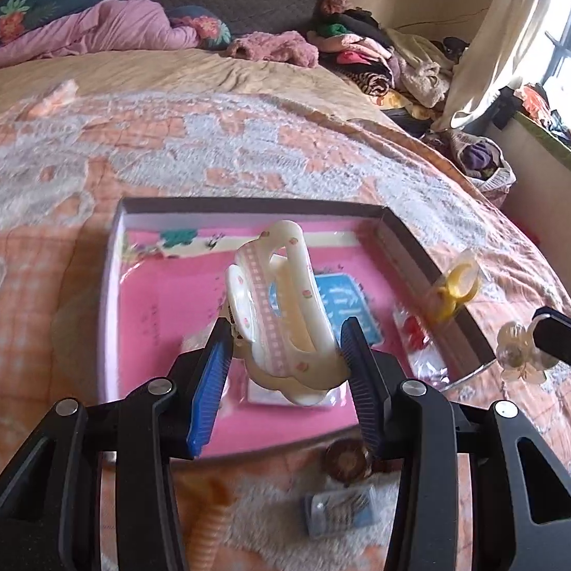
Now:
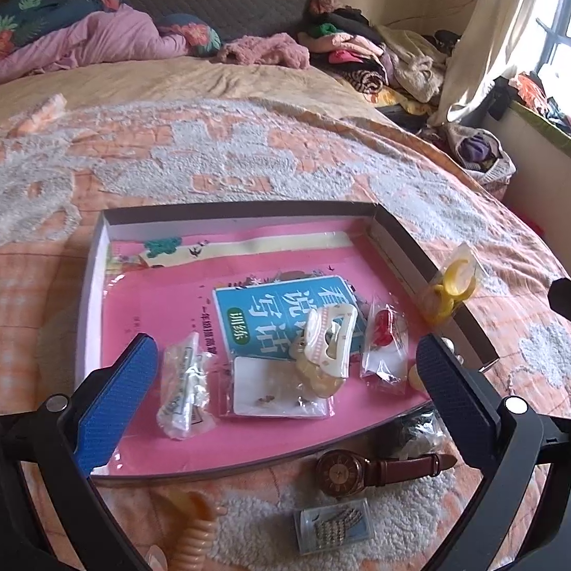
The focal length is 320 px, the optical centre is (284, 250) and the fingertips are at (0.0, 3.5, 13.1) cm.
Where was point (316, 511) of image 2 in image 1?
[326, 496]
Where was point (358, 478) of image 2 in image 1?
[366, 465]
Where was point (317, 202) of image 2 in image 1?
[327, 202]
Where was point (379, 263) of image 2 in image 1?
[385, 263]
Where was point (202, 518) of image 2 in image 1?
[218, 503]
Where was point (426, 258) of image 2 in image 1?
[430, 262]
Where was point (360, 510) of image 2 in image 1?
[367, 496]
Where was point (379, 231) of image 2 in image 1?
[385, 233]
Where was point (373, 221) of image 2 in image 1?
[380, 223]
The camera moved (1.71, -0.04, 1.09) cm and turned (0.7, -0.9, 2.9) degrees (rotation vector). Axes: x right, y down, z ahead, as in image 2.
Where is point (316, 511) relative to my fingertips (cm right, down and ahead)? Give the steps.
Match in image 1: (326, 496)
Lens distortion: too large to triangulate
Depth by eye ≈ 13.6 cm
Right of the camera ≈ 1.8 cm
Down from the camera ≈ 14.8 cm
Offset = (right, down, depth) - fingertips = (1.8, 14.8, 13.6) - (0.0, 3.5, 13.1) = (1.8, 11.3, 0.5) cm
Is that point where the fingertips would close? no
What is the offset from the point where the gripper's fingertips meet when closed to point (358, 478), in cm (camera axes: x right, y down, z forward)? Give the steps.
Match in image 1: (366, 465)
Lens distortion: too large to triangulate
Depth by eye ≈ 14.9 cm
Right of the camera ≈ 4.3 cm
Down from the camera ≈ 13.4 cm
Offset = (right, down, depth) - fingertips = (4.3, 13.4, 14.9) - (0.0, 3.5, 13.1) = (4.3, 9.9, 1.8) cm
Is that point where the fingertips would close? no
